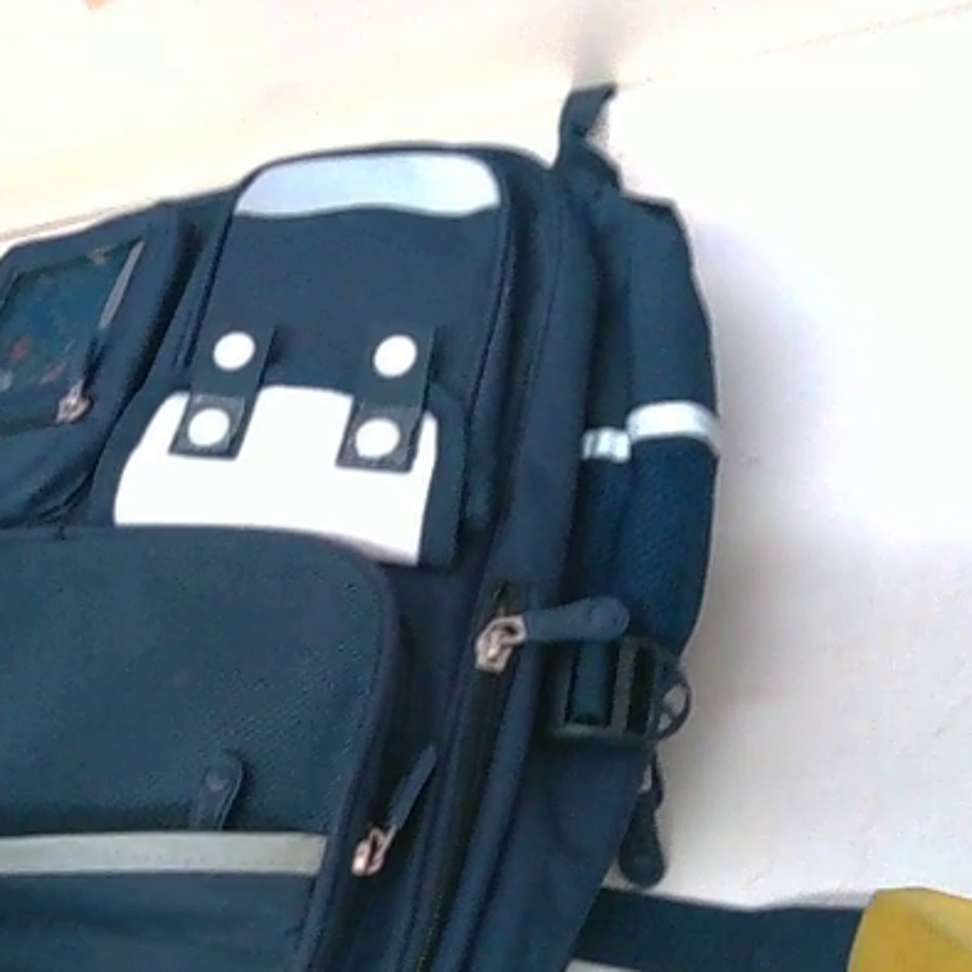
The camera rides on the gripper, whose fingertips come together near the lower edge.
**Question:** What is the remaining forward travel for the fingers to reach the black buckle at (x=617, y=691) (mm)? Reply in plain English.
**Answer:** Projected onto the approach axis, the distance from the fingertips to the black buckle at (x=617, y=691) comes to 162 millimeters.

**Question:** side-to-side offset of the bag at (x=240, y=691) from fingertips
(in mm) Reply in plain English.
**Answer:** Laterally, the bag lies away from the gripper tips by 37 millimeters to the left.

**Question:** The bag — how far ahead of the fingertips along the approach axis (mm)? Reply in plain English.
**Answer:** Looking down the gripper's axis, the fingertips are behind the bag by 166 millimeters.

**Question:** Before grasping the black buckle at (x=617, y=691), should you move the gripper right?
**Answer:** yes

